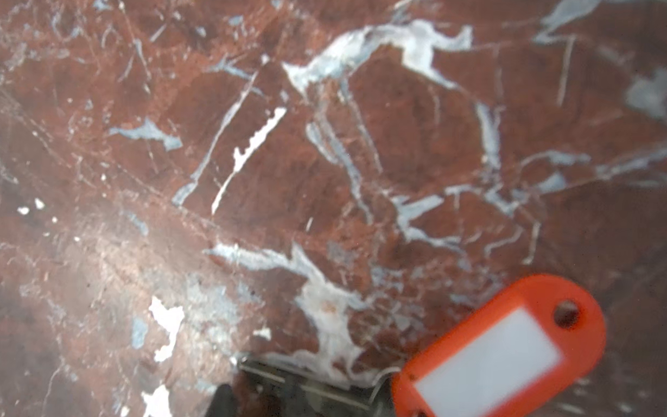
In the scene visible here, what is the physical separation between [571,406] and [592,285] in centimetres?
2.7

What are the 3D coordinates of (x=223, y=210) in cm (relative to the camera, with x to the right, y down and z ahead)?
(-3.0, 0.1, 9.5)

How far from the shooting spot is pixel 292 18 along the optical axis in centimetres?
9.0

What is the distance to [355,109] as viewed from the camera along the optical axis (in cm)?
9.3

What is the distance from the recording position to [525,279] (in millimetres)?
94

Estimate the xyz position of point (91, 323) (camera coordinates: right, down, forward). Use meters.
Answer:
(-0.072, 0.032, 0.098)

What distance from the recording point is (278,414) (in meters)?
0.100

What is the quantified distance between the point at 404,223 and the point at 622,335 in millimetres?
50

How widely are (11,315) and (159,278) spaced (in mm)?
53

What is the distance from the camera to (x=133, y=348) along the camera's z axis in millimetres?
98

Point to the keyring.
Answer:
(496, 366)

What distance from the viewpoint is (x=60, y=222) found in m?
0.095

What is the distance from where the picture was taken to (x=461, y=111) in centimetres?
9.3

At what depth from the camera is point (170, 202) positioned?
0.095m

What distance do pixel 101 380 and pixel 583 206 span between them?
0.432ft
